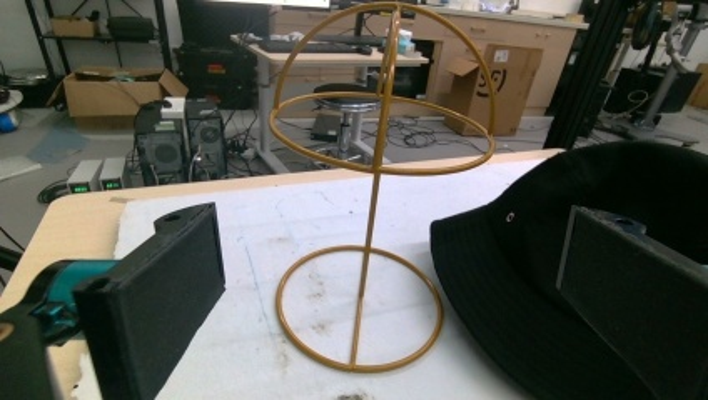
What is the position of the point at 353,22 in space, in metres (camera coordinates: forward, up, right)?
(2.154, 1.061, -0.007)

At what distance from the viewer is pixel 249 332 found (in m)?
0.310

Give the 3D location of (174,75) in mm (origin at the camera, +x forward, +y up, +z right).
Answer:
(2599, 898, -1297)

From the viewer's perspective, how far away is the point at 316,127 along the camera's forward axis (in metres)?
2.526

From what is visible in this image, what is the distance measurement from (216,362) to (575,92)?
155.7 cm

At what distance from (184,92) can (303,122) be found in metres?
0.853

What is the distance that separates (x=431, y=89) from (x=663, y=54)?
2.317 m

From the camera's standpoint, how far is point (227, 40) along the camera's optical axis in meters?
2.650

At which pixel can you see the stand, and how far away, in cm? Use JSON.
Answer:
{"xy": [376, 192], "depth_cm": 29.1}

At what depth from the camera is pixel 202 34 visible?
2.656m

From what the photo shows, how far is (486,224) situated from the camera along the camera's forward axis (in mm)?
366

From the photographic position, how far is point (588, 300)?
84 mm

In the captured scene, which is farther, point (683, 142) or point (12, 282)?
point (683, 142)

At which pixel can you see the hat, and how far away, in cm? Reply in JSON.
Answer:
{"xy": [543, 250], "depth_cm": 30.7}

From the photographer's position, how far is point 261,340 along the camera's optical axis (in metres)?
0.304

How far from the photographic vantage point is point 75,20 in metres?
2.363

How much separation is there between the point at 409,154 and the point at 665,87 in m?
2.331

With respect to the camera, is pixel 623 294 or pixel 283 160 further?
pixel 283 160
